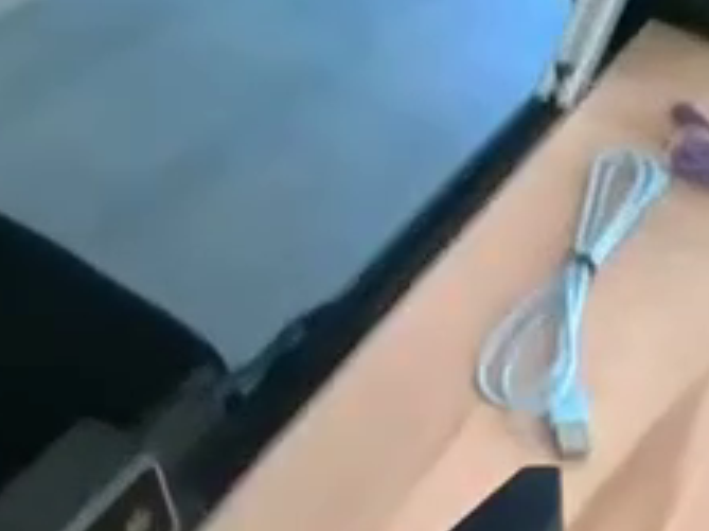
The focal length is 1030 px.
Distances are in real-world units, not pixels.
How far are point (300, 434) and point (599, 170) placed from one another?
0.659 ft

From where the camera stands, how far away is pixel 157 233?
5.387ft

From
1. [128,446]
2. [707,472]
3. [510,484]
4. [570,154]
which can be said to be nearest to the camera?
[510,484]

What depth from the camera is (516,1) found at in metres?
2.14

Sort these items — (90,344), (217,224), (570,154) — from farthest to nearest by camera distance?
(217,224)
(90,344)
(570,154)

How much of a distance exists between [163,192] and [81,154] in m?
0.16

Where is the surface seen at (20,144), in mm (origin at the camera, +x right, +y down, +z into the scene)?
(-508, -186, 1795)

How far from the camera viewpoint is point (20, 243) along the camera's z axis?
2.420 ft

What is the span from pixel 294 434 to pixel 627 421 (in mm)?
123

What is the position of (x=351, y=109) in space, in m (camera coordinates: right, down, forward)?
(0.005, -0.270, 1.864)

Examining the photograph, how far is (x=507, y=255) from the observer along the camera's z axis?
0.44 m

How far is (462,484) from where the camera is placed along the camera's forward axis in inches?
14.11

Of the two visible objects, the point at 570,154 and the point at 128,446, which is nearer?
the point at 128,446

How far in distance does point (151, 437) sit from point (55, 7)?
1908 millimetres

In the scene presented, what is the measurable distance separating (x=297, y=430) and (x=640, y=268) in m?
0.17

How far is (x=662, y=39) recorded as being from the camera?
0.57 meters

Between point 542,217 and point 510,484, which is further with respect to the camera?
point 542,217

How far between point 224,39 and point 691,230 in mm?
1664

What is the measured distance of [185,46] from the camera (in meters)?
2.01

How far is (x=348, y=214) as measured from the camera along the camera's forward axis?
5.472 ft

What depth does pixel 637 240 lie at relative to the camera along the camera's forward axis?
1.477 ft

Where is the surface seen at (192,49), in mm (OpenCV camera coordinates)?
(-275, -387, 1997)
